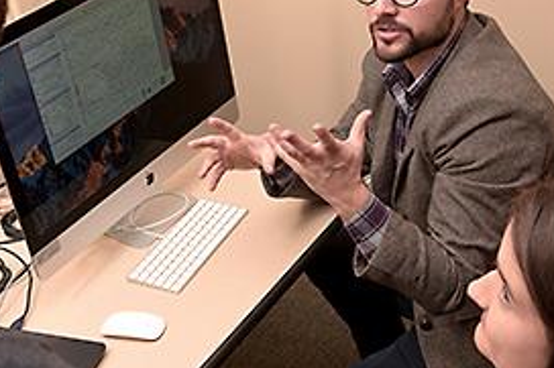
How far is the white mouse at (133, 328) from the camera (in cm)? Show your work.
Edge pixels: (103, 322), (166, 329)
Real size ≈ 9.8 cm
Size in pixels = √((166 − 103)² + (329 − 322)²) = 63 px
Focal length ≈ 950 px
Distance from the camera = focal length × real size ÷ size in pixels = 950 × 9.8 ÷ 63 = 147.8 cm
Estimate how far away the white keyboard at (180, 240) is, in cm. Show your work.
Edge pixels: (222, 202), (149, 287)
Real size ≈ 19.7 cm
Size in pixels = √((222 − 149)² + (287 − 202)²) = 112 px
Distance from the camera = focal length × real size ÷ size in pixels = 950 × 19.7 ÷ 112 = 167.1 cm
